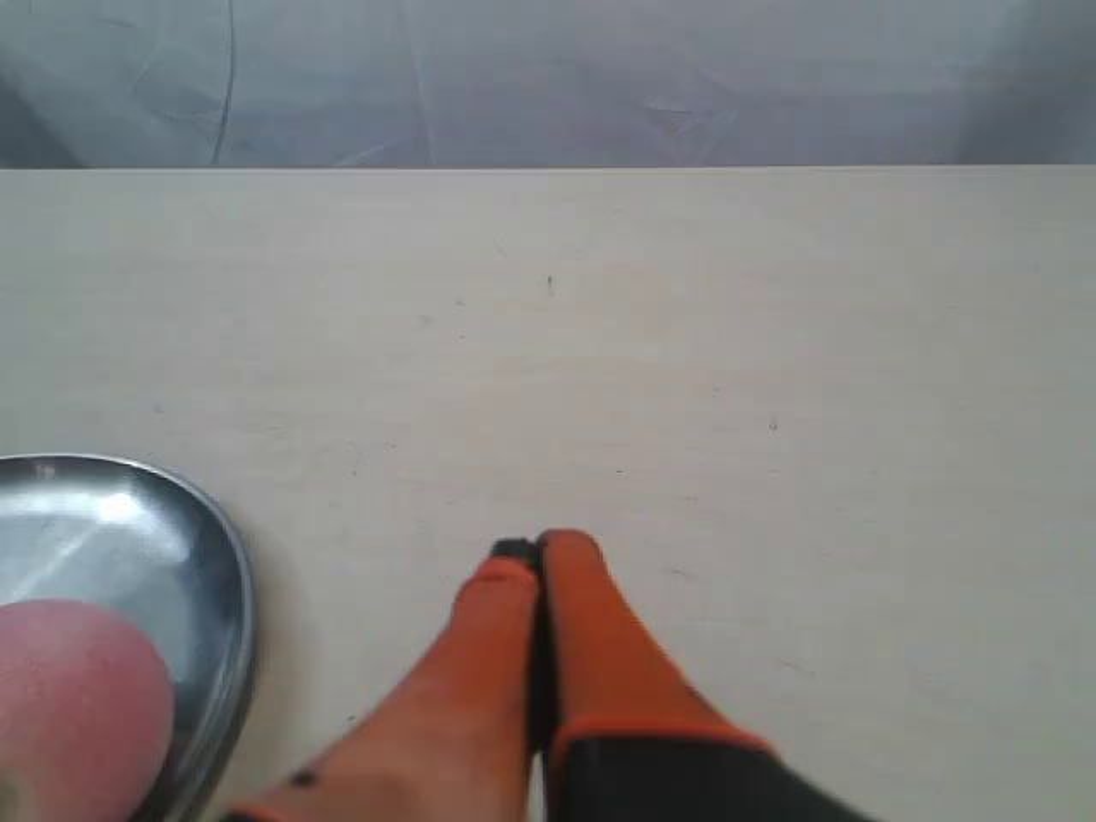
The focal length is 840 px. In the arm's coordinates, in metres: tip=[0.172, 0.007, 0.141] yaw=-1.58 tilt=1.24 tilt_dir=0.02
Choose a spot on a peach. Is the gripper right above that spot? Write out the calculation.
Peach: at (77, 702)
Spot straight below the gripper: below the picture
Offset right in the picture ≈ -0.143 m
Offset up in the picture ≈ 0.059 m
Picture right, in the arm's axes = (cos(yaw), sin(yaw)) = (cos(-1.58), sin(-1.58)) = (-0.009, -1.000)
Picture up, in the arm's axes = (-sin(yaw), cos(yaw)) = (1.000, -0.009)
Move = offset right × picture right + offset up × picture up = -0.143 × (-0.009, -1.000) + 0.059 × (1.000, -0.009) = (0.060, 0.142) m
New position = tip + move = (0.172, 0.007) + (0.060, 0.142) = (0.232, 0.149) m
Distance to move = √(0.060² + 0.142²) = 0.154 m
Lined up (within 0.02 m)? 0.154 ≥ 0.02, so no
